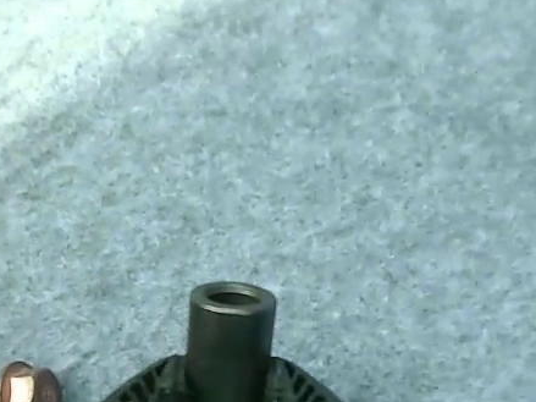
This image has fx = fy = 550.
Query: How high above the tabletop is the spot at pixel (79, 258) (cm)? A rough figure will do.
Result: Its height is 0 cm.
